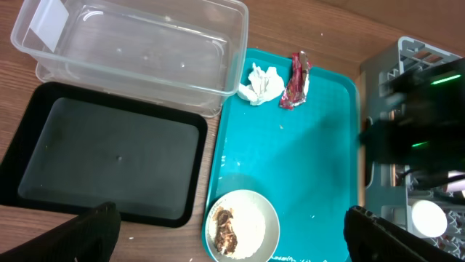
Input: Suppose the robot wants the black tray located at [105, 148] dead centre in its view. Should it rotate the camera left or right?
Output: Left.
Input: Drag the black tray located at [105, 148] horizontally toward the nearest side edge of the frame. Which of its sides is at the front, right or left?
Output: Left.
